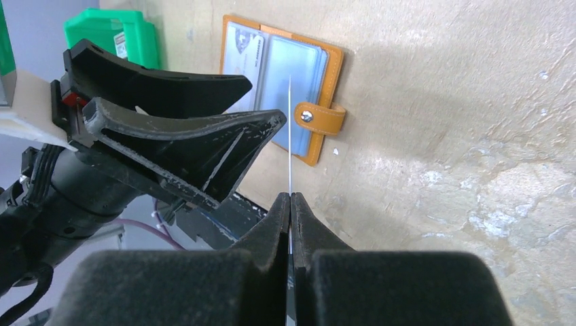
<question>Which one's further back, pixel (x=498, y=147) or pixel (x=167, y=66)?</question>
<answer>pixel (x=167, y=66)</answer>
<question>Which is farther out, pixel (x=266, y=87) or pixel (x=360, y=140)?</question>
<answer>pixel (x=266, y=87)</answer>
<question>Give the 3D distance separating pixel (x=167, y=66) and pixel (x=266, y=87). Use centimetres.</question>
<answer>22 cm</answer>
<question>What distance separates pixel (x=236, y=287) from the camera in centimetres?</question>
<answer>3 cm</answer>
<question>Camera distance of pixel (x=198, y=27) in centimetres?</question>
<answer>35 cm</answer>
